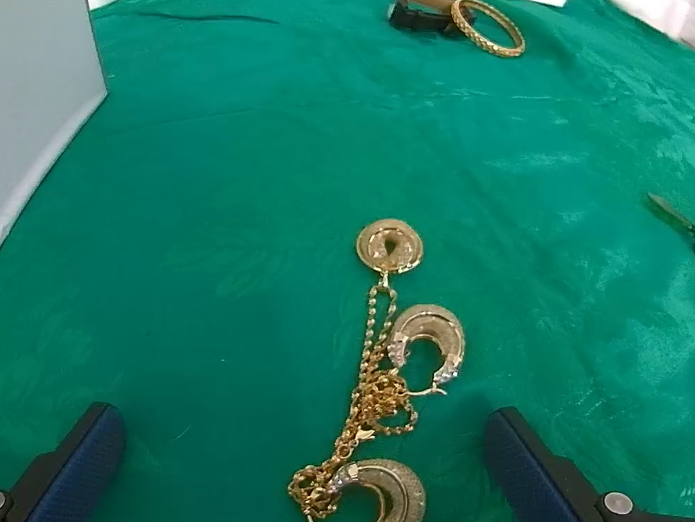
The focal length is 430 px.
Measured across, the round pendant at (388, 245) comes to 0.9 inches.
The green cloth at (180, 276) appears at a camera distance of 5.5 inches.
